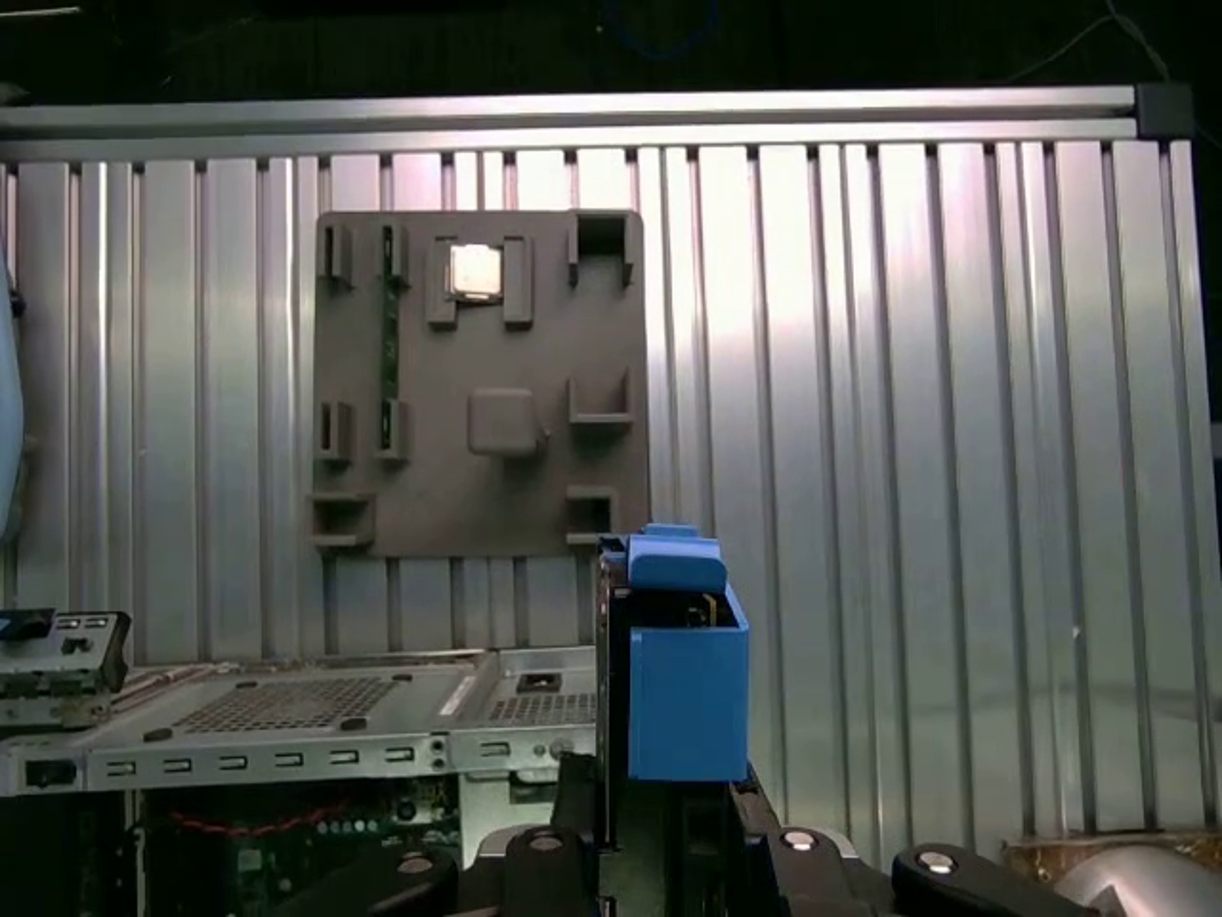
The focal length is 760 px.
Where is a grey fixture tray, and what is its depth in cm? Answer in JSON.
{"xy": [482, 400], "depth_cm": 33.2}
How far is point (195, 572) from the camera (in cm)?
46.4
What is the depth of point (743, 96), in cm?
49.2
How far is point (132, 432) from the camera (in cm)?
46.7
